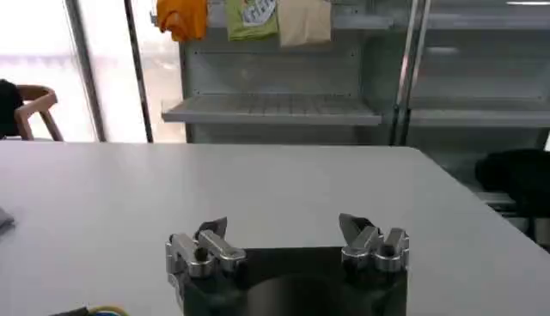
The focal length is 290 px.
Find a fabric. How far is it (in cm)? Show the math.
Location: (304, 15)
Edges: (278, 23), (330, 23)
Size in the image = 330 - 278 = 52 px
True size ≈ 18.8 cm
Depth = focal length × true size / size in the image = 290 × 18.8 / 52 = 104.8 cm
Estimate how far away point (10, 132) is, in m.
1.609
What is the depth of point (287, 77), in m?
1.474
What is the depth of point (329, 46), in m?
1.405
